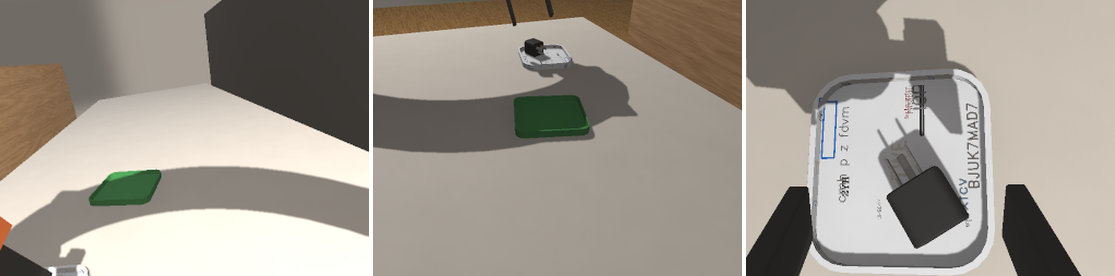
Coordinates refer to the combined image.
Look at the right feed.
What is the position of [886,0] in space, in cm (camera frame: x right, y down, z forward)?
(-2.9, -9.1, 25.9)

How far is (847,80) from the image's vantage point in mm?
240

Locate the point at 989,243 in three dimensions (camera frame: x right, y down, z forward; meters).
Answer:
(0.031, 0.056, 0.211)

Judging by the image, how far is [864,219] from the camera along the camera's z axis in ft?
0.756

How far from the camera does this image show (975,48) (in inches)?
9.60

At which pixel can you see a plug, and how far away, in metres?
(924,202), 0.197 metres

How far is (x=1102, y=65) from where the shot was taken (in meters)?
0.231

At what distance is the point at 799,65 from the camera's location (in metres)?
0.259

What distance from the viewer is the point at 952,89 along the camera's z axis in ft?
0.780

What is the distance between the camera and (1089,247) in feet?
0.701

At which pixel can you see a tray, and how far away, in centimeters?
(863, 181), 23.5 centimeters

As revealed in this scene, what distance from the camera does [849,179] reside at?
23.6cm
